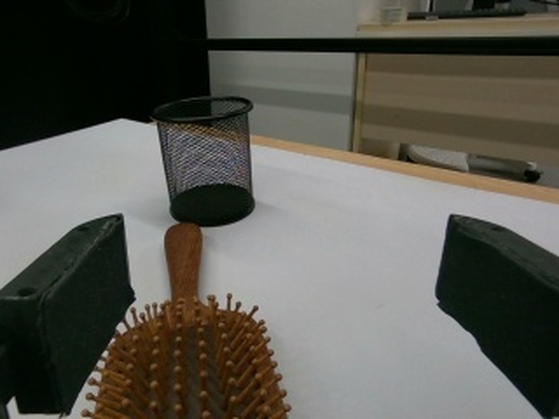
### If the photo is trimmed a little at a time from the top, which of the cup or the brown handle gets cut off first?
The cup.

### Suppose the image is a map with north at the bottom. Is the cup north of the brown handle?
No.

